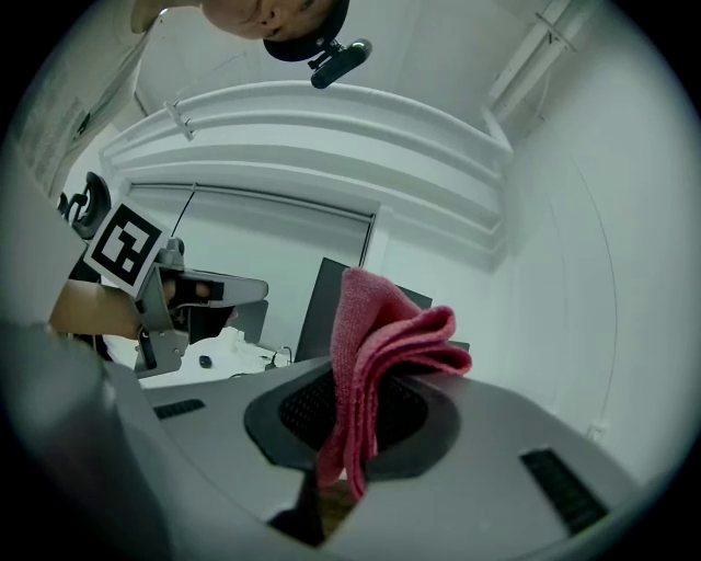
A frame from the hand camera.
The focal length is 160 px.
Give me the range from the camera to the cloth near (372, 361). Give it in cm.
8 centimetres.
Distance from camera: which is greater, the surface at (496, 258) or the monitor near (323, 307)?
The surface at (496, 258).
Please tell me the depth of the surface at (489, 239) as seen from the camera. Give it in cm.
107 centimetres.
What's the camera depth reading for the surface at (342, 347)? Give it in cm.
9 centimetres.
